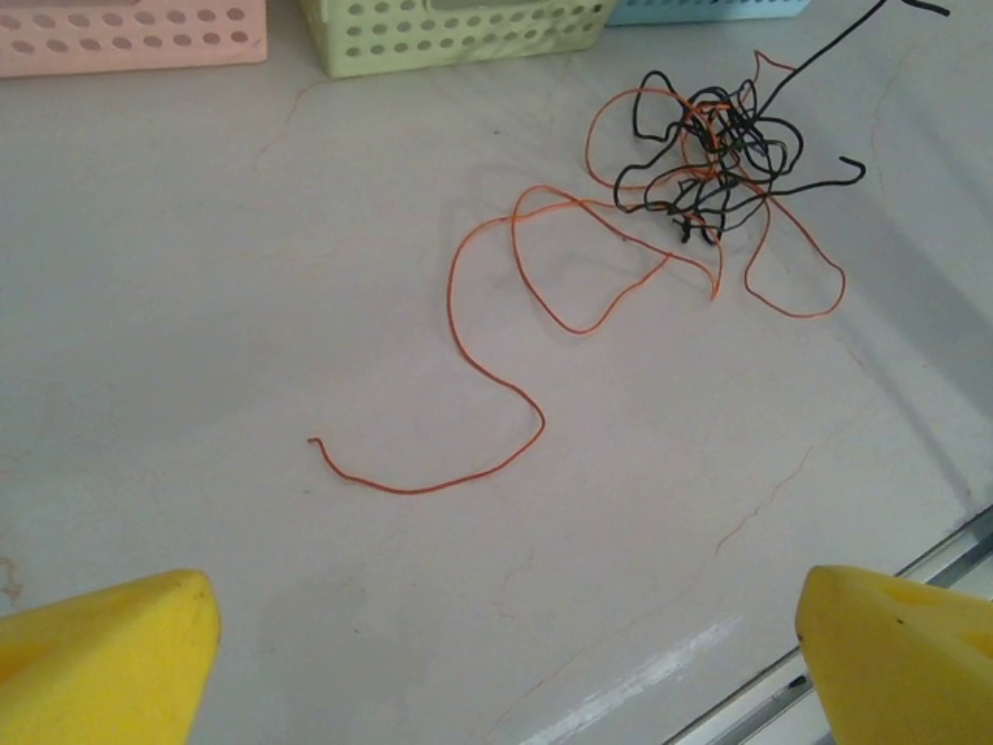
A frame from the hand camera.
- Where is the pink basket at (50, 38) left-right relative to the gripper fingers, and how far? Tell me briefly.
- About 0.23 metres to the left.
- TCP to the pale green basket at (363, 38), side/vertical/depth components? Answer in a sentence.
- That's 0.08 metres to the left, 0.09 metres up and 0.33 metres forward.
- Looking at the wrist camera feed, what's the up/down separation between the pink basket at (50, 38) and the gripper's pointing line? Tell me briefly.
- A correction of 0.09 metres up.
- Estimate depth: the pink basket at (50, 38). Tell me briefly.
- Roughly 0.30 metres.
